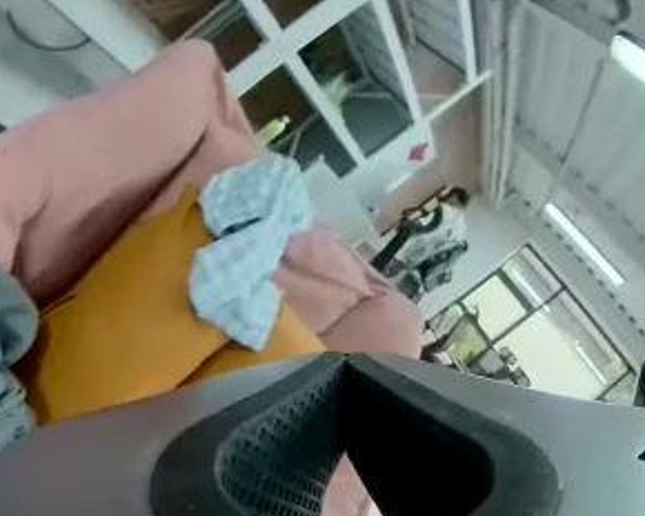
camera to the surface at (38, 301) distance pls Close to 12.5 in.
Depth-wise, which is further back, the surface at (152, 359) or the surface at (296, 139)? the surface at (296, 139)
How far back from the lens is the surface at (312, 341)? The camera is 18.6 in from the surface at (312, 341).
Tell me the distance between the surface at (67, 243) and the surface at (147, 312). Looks like 4.8 in.
